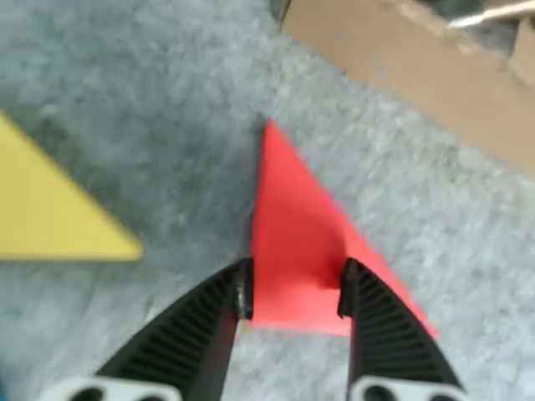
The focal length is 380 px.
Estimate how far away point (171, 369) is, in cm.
7.9
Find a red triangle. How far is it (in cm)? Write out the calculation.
Location: (305, 238)
Edges: (254, 297), (349, 221)
Apparent size = √((349 − 254)² + (297 − 221)²) = 122 px
Real size ≈ 3.8 cm
Depth = focal length × real size ÷ apparent size = 380 × 3.8 ÷ 122 = 11.8 cm
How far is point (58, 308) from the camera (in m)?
0.11
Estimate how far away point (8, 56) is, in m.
0.11
